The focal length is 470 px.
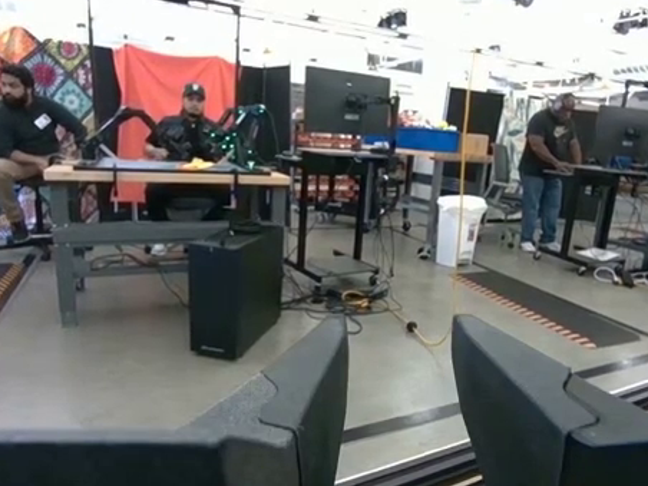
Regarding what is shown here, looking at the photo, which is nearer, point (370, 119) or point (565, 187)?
point (370, 119)

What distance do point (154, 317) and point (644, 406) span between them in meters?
2.335

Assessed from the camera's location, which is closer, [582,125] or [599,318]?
[599,318]

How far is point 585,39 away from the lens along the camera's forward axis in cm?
448.3

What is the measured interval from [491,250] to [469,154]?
1.137 metres

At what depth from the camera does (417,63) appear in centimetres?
462.9

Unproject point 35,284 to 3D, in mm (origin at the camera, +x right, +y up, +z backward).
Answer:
(-1678, -245, -2821)

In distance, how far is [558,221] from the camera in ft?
13.046

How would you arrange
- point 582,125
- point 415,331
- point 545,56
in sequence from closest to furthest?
1. point 415,331
2. point 582,125
3. point 545,56

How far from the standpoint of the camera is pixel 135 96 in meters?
3.215

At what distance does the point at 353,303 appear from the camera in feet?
8.993

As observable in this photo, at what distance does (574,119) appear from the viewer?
3458 mm

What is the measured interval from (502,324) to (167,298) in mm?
1918

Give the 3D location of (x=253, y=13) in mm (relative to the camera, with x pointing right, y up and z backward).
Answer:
(-587, 1927, -3980)

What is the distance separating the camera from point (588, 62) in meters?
4.550

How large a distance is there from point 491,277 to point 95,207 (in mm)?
2668

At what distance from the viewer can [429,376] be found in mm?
1993

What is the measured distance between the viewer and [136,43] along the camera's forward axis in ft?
11.701

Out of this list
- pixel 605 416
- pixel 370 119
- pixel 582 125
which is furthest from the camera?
pixel 582 125

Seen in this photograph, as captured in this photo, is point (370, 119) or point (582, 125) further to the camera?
point (582, 125)

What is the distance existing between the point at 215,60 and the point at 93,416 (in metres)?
2.696

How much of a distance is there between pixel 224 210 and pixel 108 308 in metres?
0.808

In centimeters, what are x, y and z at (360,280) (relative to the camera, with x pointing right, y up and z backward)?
(24.8, -24.8, -307.7)
